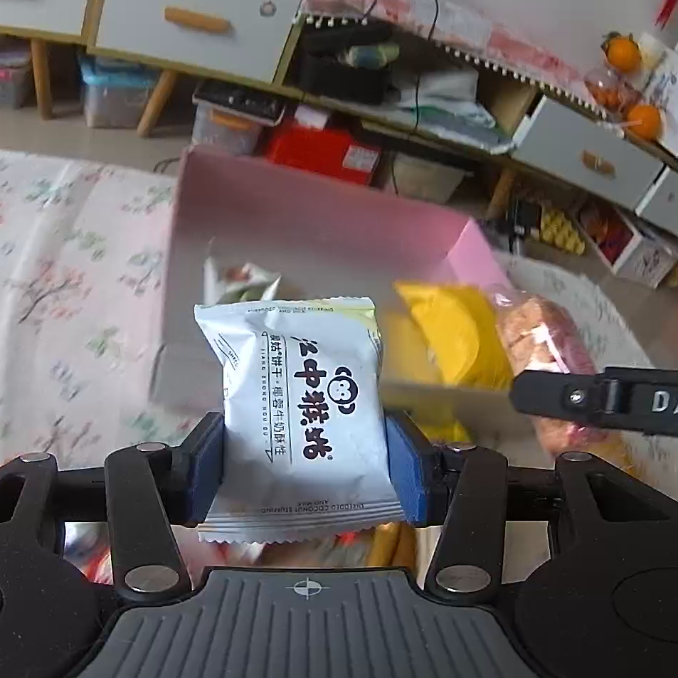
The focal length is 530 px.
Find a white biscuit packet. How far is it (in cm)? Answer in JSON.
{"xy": [302, 395], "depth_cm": 13.7}
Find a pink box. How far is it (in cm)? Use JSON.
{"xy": [309, 217], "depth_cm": 41.3}
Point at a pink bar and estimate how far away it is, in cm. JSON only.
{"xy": [544, 345], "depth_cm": 20.4}
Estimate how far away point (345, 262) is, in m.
0.400
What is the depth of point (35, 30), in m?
0.815
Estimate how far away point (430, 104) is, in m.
1.028
